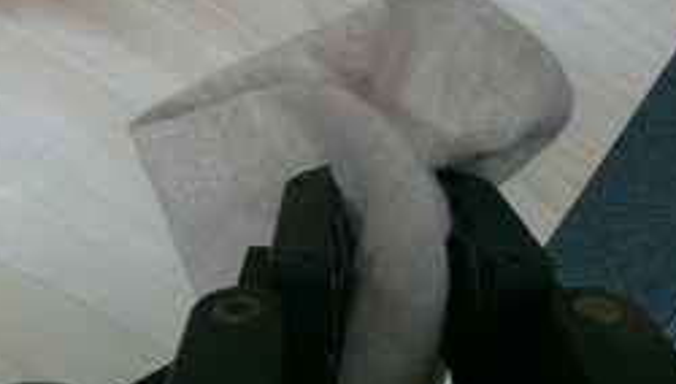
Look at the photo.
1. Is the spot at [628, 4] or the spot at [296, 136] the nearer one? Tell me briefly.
Going with the spot at [296, 136].
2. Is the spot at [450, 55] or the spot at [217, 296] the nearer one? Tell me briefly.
Going with the spot at [217, 296].
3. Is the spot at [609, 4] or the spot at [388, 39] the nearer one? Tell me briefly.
Going with the spot at [388, 39].
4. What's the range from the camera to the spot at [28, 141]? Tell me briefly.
Looks like 22.2 centimetres.
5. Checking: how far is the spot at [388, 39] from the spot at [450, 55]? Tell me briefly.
I'd say 2.2 centimetres.
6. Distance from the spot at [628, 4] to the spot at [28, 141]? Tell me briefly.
23.5 centimetres or so.
